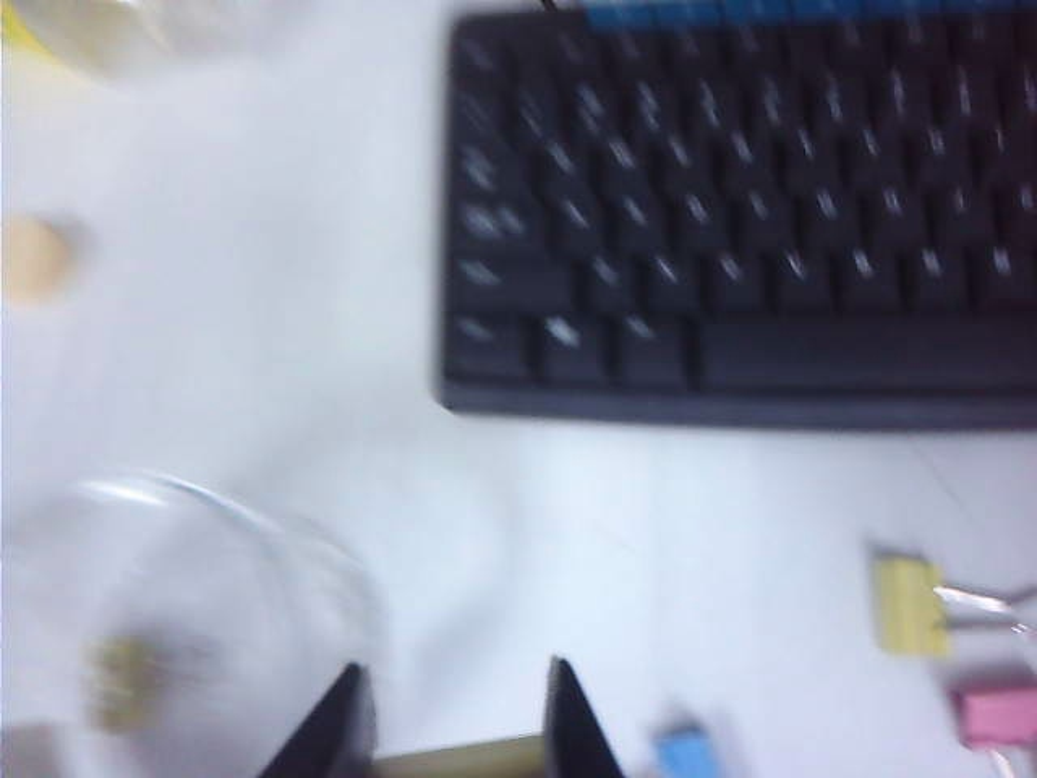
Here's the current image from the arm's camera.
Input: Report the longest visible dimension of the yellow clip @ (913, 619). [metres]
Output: 0.027 m
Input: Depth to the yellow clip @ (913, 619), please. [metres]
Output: 0.203 m
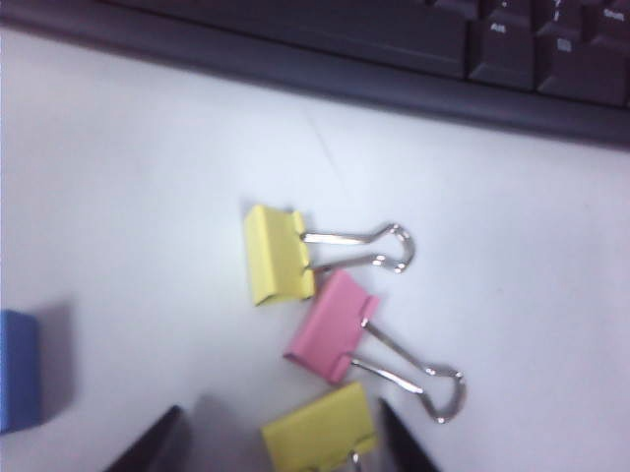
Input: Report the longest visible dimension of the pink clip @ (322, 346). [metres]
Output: 0.025 m
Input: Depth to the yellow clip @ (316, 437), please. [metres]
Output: 0.101 m
